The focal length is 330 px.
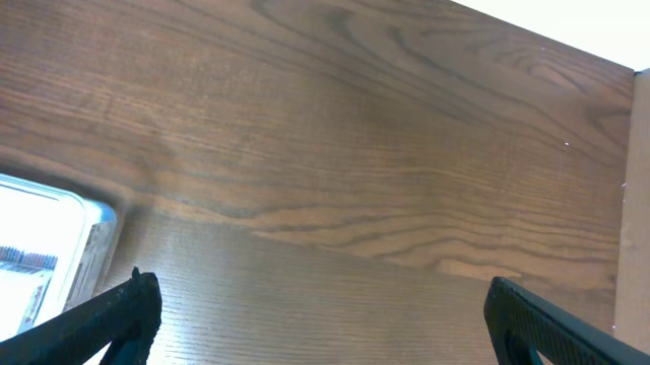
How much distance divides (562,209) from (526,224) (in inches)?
2.46

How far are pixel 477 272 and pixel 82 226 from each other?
16.80 inches

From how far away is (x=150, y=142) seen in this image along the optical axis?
34.1 cm

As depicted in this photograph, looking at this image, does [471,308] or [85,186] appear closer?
[85,186]

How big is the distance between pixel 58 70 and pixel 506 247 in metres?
0.55

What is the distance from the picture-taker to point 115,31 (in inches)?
13.49

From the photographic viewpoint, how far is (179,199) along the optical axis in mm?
342

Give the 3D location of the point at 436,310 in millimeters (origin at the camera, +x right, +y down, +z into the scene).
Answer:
(136, 155, 392)

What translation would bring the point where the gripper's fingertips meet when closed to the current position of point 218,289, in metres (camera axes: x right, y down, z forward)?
(-0.107, 0.078, 0.248)

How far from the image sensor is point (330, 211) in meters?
0.38

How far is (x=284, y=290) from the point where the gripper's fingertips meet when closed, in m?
0.28

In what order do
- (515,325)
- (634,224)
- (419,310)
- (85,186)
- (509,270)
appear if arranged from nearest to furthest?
(515,325) < (85,186) < (419,310) < (509,270) < (634,224)

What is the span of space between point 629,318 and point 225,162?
558 mm

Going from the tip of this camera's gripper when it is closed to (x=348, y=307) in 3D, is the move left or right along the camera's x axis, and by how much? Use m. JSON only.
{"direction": "right", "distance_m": 0.030}

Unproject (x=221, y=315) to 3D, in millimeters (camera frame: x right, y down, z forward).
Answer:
(-104, 140, 341)

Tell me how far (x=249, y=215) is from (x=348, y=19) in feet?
0.86

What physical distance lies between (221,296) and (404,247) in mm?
212

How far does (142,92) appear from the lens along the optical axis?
0.34 metres

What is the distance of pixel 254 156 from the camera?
1.189 feet

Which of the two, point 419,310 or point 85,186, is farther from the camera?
point 419,310

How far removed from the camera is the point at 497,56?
1.451ft

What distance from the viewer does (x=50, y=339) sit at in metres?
0.06

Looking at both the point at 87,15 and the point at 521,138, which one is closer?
the point at 87,15

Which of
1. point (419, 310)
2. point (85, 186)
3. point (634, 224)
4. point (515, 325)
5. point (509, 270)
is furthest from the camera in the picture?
point (634, 224)

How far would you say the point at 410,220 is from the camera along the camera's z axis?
0.40 meters

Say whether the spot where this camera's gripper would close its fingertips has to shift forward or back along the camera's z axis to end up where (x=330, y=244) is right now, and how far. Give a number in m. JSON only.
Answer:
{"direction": "forward", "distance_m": 0.277}

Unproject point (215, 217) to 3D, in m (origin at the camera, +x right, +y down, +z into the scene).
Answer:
(-0.112, 0.039, 0.348)
